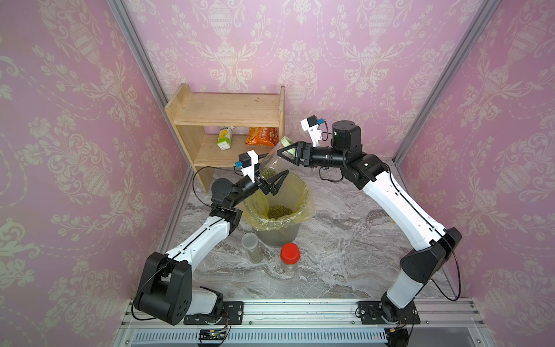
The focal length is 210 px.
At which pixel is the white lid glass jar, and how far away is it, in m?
(249, 241), 0.742 m
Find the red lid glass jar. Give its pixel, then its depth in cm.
(290, 253), 76.1 cm
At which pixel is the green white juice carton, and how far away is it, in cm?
(225, 133), 97.1 cm
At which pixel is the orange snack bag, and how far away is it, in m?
(255, 136), 0.972 m
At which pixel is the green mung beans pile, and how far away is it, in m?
(274, 212), 0.972 m
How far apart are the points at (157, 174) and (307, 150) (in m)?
0.723
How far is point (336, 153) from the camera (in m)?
0.574
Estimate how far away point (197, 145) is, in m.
0.959
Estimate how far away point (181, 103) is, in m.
0.806
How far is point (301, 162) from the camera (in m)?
0.683
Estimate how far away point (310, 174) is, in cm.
116.7
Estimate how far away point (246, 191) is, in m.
0.650
